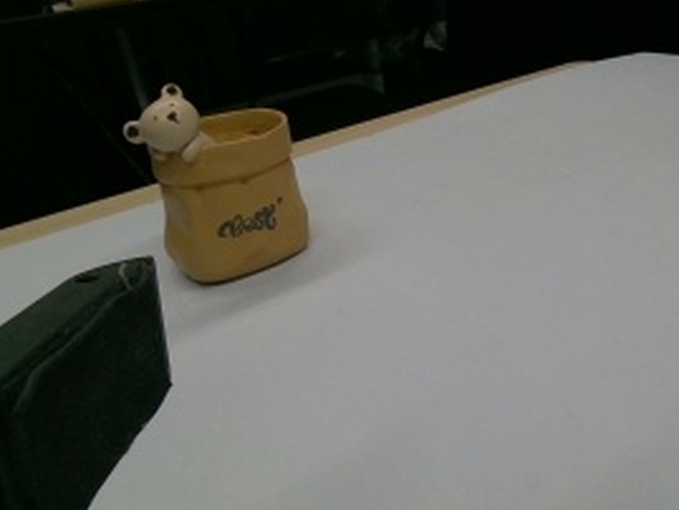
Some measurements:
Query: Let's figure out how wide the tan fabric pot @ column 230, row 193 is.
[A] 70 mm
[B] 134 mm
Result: A
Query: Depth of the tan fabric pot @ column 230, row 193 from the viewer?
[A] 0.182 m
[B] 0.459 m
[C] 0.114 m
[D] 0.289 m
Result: D
